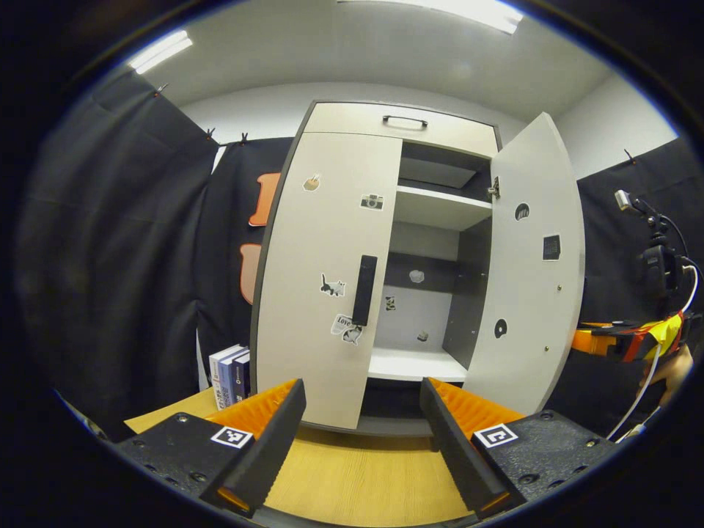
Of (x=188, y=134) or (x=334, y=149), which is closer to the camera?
(x=334, y=149)

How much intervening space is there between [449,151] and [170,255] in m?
1.14

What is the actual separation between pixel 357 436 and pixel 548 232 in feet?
2.50

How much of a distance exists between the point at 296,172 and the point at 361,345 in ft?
1.52

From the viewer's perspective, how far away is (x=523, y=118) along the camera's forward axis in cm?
108.1

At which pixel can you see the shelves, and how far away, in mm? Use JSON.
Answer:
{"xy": [444, 205], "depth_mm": 516}

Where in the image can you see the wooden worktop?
[366, 479]

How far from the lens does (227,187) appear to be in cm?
105.9

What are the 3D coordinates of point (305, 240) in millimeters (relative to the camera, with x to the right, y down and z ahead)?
(-98, -57, 485)

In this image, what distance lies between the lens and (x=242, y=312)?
3.372ft

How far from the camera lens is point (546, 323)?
23.6 centimetres

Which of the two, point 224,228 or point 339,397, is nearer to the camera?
point 339,397

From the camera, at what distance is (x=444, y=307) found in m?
0.75

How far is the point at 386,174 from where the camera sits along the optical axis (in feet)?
1.58

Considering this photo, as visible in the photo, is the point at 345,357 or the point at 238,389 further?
the point at 238,389

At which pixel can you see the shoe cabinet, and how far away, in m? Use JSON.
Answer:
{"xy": [402, 125], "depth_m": 0.494}

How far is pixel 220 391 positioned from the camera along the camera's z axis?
0.52 m

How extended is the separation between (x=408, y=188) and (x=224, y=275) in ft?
3.23

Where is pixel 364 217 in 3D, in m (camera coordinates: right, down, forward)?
(0.026, -0.110, 0.476)

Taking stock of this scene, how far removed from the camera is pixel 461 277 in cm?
67.4
